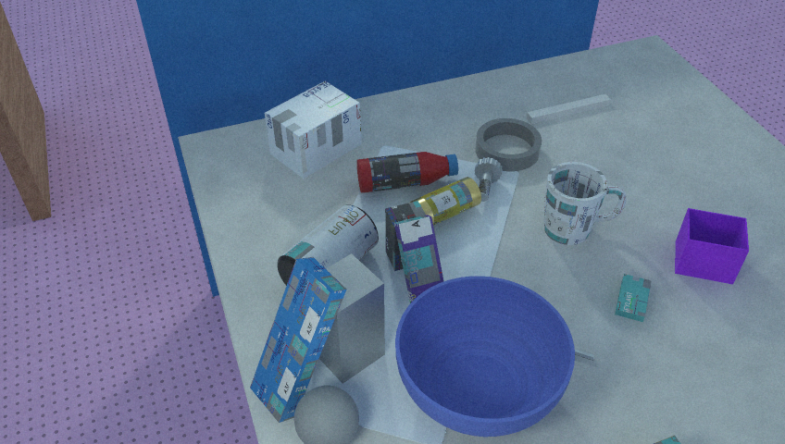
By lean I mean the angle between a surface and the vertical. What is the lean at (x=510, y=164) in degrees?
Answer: 0
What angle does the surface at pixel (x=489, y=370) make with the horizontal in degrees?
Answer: 0
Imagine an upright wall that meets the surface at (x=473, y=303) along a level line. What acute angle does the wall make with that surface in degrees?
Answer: 25
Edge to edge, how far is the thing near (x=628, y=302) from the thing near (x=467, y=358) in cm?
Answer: 11.8
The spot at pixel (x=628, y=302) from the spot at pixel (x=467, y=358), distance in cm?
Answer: 21.3
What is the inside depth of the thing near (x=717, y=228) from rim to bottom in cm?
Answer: 6.0
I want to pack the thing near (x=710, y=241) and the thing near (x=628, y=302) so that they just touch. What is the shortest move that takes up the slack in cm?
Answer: 4.3
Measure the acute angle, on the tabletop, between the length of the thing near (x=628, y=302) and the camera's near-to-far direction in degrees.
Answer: 21
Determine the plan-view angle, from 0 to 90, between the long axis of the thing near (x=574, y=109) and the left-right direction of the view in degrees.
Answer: 20
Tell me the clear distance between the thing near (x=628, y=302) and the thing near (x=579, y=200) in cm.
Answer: 7.3
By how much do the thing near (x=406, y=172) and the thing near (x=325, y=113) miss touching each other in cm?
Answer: 5.4
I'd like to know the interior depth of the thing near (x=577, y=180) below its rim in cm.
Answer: 8.3
